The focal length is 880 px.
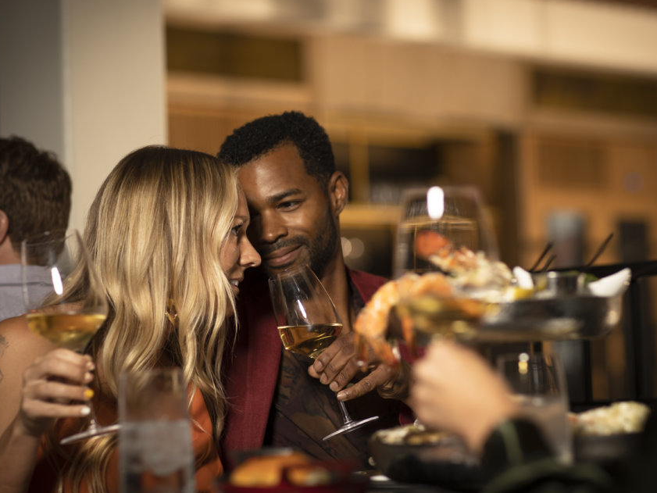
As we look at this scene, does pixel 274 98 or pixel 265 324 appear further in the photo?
pixel 274 98

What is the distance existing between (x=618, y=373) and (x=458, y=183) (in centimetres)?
199

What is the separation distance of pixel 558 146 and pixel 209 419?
19.4ft

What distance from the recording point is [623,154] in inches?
293

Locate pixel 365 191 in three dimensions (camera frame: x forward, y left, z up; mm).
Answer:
(6208, -258, 384)

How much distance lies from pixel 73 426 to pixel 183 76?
4172mm

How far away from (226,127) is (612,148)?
3559 mm

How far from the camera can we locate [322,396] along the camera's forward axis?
2033 mm

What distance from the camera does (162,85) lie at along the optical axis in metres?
2.95

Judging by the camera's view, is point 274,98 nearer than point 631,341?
No

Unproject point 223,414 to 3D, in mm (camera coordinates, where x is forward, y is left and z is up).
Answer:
(1759, 207, -333)

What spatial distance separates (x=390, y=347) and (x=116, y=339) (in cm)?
59

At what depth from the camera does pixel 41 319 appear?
1200 millimetres

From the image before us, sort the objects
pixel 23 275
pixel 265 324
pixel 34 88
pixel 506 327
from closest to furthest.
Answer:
pixel 506 327 < pixel 23 275 < pixel 265 324 < pixel 34 88

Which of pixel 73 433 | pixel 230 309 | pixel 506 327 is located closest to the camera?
pixel 506 327

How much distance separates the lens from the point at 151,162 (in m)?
1.66

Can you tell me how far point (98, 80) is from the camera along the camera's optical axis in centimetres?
281

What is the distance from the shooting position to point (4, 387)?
1.42m

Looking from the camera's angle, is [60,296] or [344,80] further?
[344,80]

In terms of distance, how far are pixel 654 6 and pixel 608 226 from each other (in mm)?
2022

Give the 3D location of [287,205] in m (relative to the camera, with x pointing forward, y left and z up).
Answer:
(2.19, 0.10, 0.10)

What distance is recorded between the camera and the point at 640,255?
734cm

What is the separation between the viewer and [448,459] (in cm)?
109
